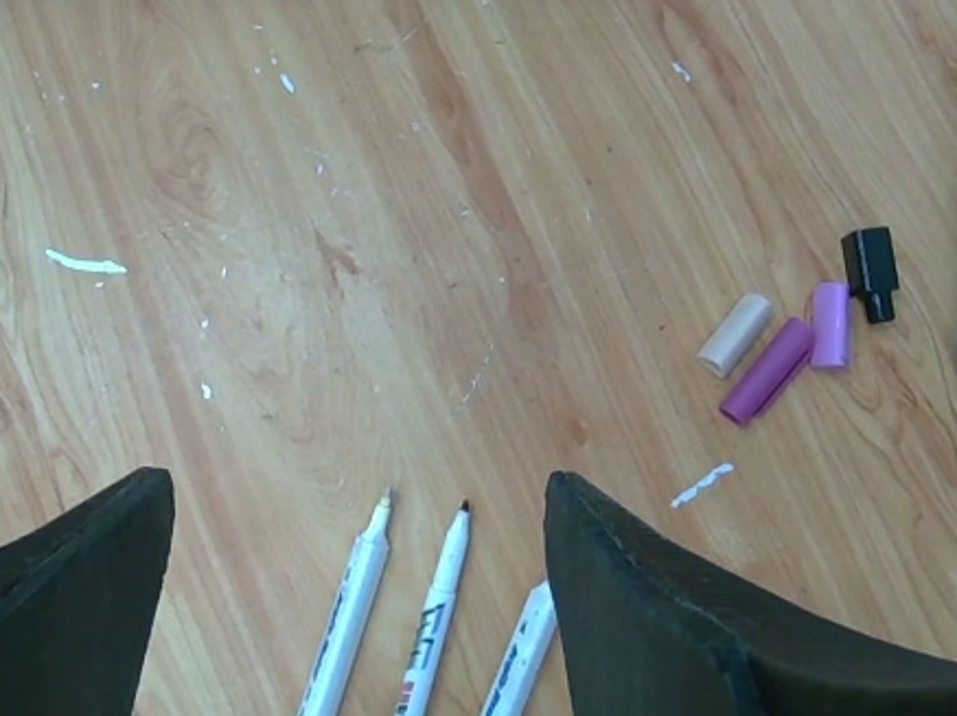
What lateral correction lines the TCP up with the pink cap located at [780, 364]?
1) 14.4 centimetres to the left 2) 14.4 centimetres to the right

2) 14.4 centimetres to the right

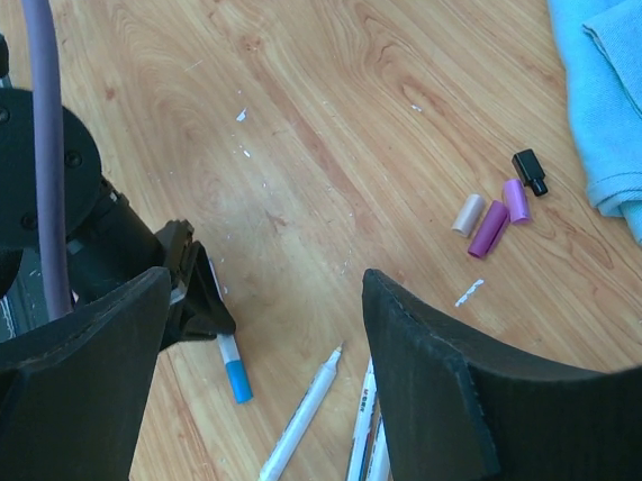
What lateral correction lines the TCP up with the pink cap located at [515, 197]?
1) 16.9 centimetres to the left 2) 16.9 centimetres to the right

2) 16.9 centimetres to the right

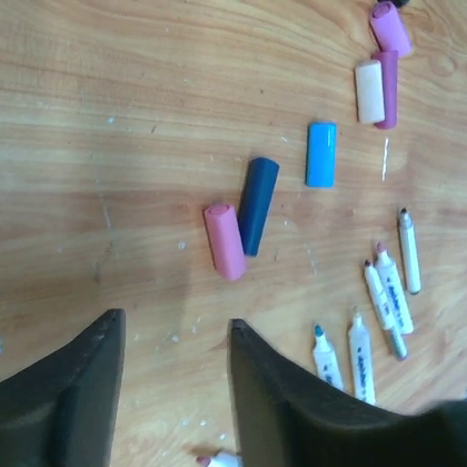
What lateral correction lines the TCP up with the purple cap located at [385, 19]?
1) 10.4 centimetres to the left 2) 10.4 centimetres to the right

2) 10.4 centimetres to the right

